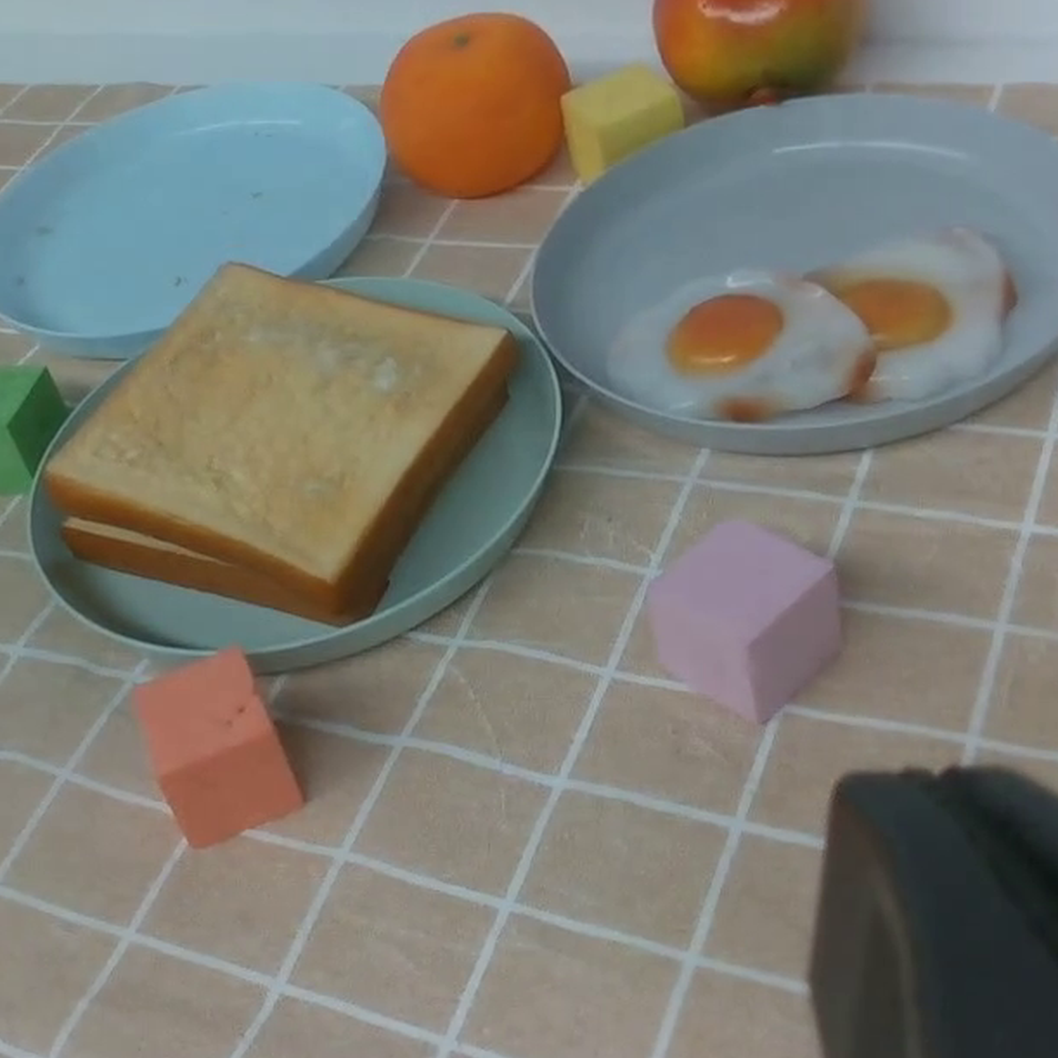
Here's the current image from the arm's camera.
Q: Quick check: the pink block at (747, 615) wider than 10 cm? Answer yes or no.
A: no
